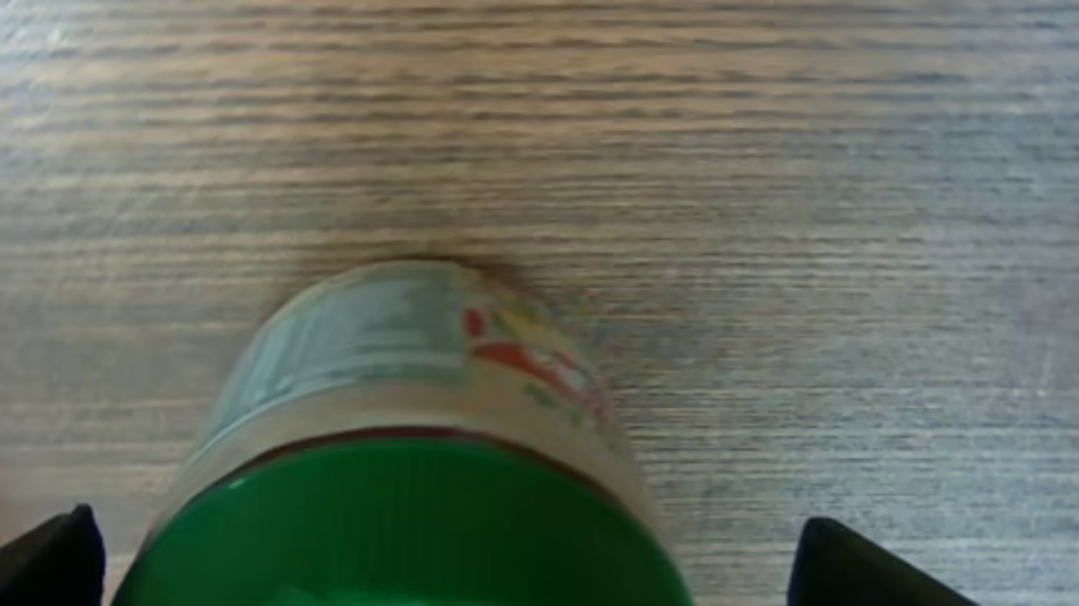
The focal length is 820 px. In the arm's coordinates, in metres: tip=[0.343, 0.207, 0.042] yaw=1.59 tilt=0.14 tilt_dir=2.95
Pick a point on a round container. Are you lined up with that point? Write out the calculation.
Round container: pixel (399, 559)
Going straight down, the gripper lands at: (437, 368)
Gap right in the image ~ -0.004 m
Gap up in the image ~ 0.017 m, ignoring height (the point only appears below the landing spot because of the viewpoint)
Image right, in the arm's axes = (cos(yaw), sin(yaw)) = (cos(1.59), sin(1.59)) = (-0.019, 1.000)
Image up, in the arm's axes = (-sin(yaw), cos(yaw)) = (-1.000, -0.019)
Move = gap right * image right + gap up * image up = -0.004 * (-0.019, 1.000) + 0.017 * (-1.000, -0.019) = (-0.017, -0.004) m
Target = tip + move = (0.343, 0.207) + (-0.017, -0.004) = (0.326, 0.203) m
Distance to move = sqrt((-0.017)**2 + (-0.004)**2) = 0.017 m
Lined up (within 0.02 m)? 0.017 < 0.02, so yes
